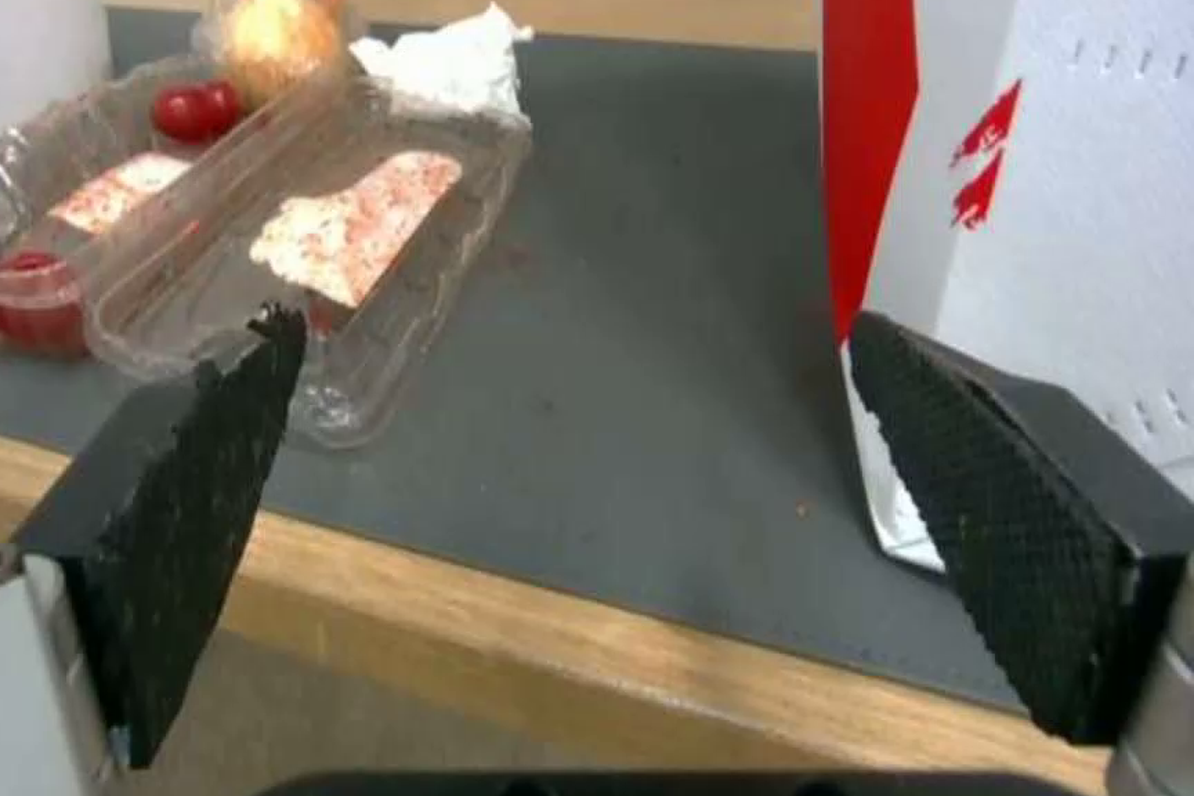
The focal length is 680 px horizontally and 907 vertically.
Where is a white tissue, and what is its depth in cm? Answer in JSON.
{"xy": [459, 65], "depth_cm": 38.8}
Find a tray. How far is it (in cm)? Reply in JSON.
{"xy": [192, 296], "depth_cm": 25.9}
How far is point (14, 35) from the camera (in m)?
0.362
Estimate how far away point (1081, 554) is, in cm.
7.5
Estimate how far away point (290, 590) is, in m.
0.176
